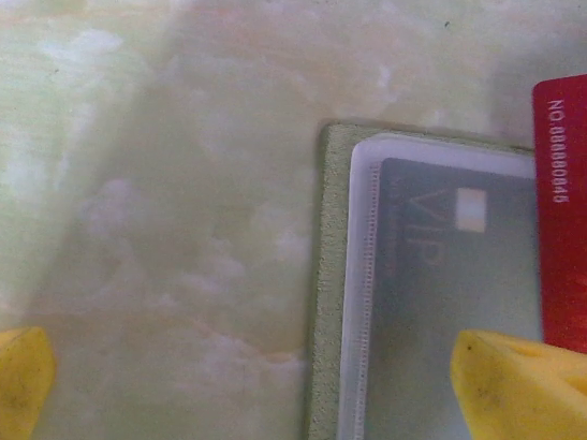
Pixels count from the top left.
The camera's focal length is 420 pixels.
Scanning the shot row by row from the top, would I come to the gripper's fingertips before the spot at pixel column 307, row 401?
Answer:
Yes.
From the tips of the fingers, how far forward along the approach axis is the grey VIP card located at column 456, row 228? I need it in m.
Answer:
0.029 meters more.
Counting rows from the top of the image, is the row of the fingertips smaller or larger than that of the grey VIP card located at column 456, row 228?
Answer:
The row number is larger for the fingertips.
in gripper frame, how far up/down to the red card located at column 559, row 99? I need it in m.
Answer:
Go 0.039 meters up.
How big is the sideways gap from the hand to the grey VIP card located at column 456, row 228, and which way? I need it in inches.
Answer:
2.3 inches right, roughly.
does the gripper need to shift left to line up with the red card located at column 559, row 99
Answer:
No.
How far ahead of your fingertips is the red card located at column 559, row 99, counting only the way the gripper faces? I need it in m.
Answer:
I'd say 0.045 meters.
